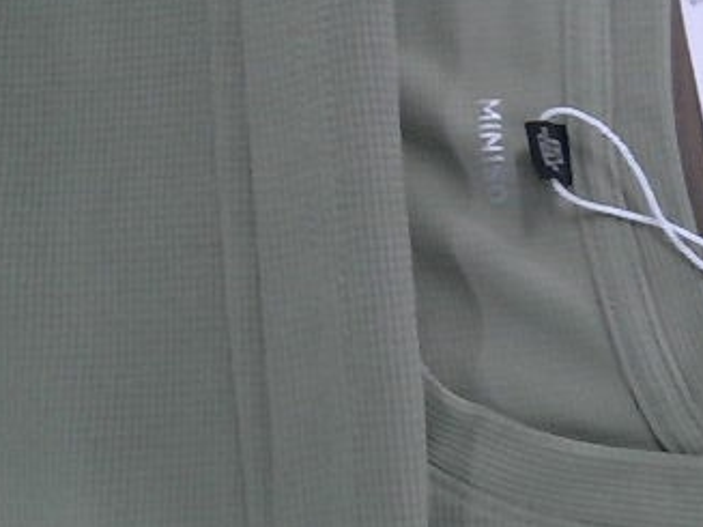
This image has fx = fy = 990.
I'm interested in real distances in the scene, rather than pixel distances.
est. distance the spot at pixel [689, 171] to the spot at pixel [349, 523] - 11.4 cm
est. distance the spot at pixel [525, 265] to the spot at pixel [635, 452] - 5.0 cm
est. distance the spot at pixel [581, 418] to the spot at pixel [50, 205] - 13.6 cm
the spot at pixel [50, 205] depth from viewpoint - 24.9 cm
lens-to-spot at pixel [321, 229] distance - 23.4 cm
the spot at pixel [689, 171] z distance from camera - 22.9 cm
the spot at pixel [525, 265] range from camera - 22.8 cm
